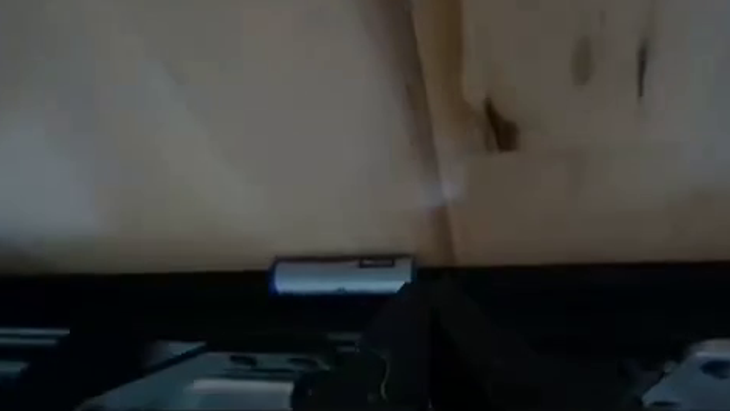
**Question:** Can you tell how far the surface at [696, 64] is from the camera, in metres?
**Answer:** Roughly 0.074 m.

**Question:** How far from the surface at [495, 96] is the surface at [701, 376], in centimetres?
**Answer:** Roughly 10.1 cm.

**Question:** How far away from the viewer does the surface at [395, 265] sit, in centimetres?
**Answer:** Roughly 13.6 cm.

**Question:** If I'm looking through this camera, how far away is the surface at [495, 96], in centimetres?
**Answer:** Roughly 8.3 cm.

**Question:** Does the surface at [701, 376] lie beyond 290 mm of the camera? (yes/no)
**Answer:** No.

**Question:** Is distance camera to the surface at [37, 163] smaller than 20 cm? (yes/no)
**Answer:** Yes.

